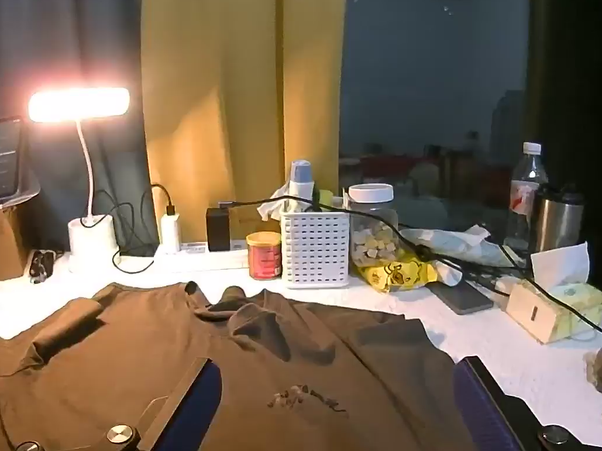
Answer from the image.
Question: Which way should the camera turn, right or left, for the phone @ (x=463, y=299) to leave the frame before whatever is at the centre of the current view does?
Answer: left

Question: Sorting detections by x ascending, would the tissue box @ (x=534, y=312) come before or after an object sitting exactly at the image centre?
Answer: after

